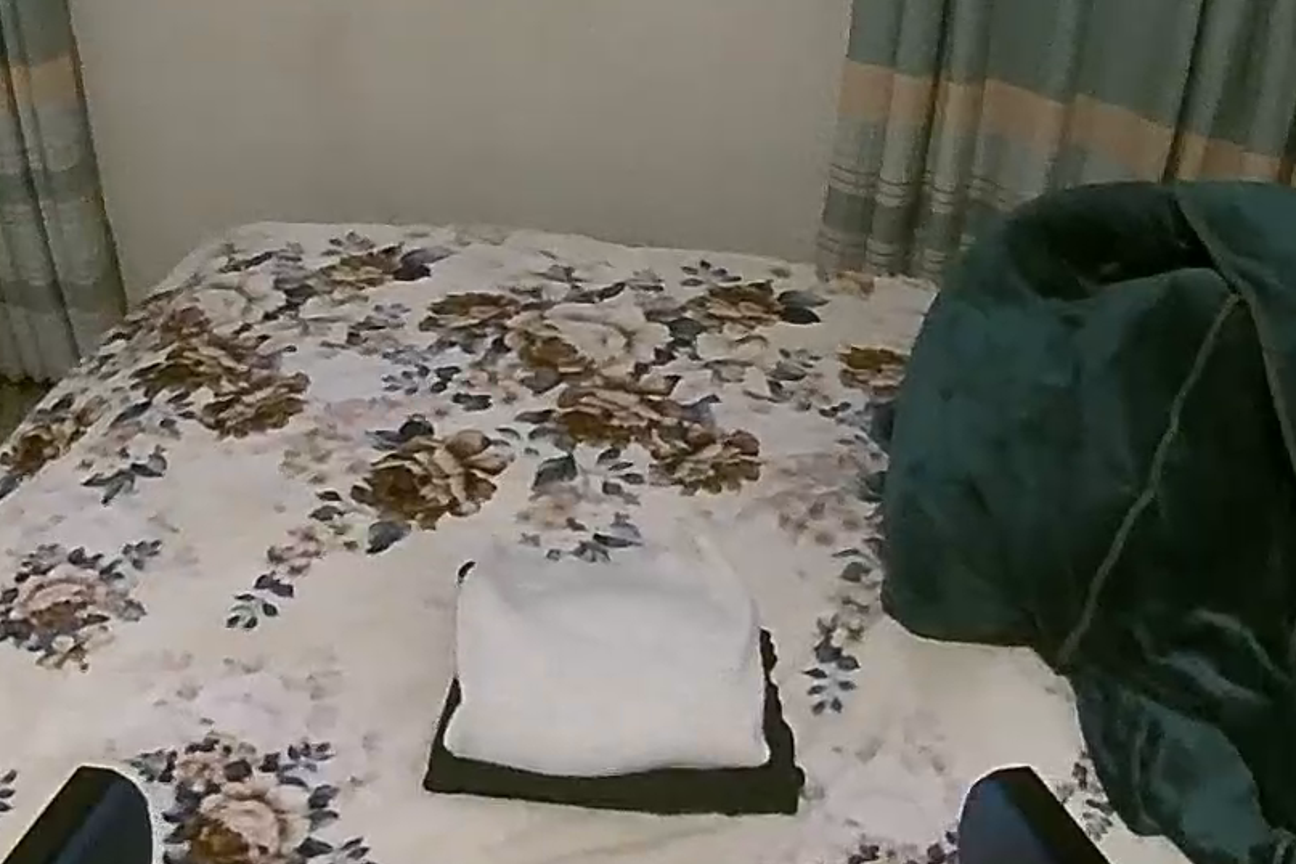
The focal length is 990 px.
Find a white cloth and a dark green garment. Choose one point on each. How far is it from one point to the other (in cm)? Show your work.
White cloth: pixel (619, 665), depth ≈ 77.4 cm
Dark green garment: pixel (1216, 447), depth ≈ 81.1 cm
Gap in the image plane ≈ 63.0 cm
Depth gap = 81.1 - 77.4 = 3.7 cm
Distance = sqrt(gap in the image plane^2 + depth gap^2) = sqrt(63.0^2 + 3.7^2) = 63.1 cm
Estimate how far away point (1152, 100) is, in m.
1.29
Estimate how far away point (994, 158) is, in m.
1.47
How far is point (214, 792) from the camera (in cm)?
76.4
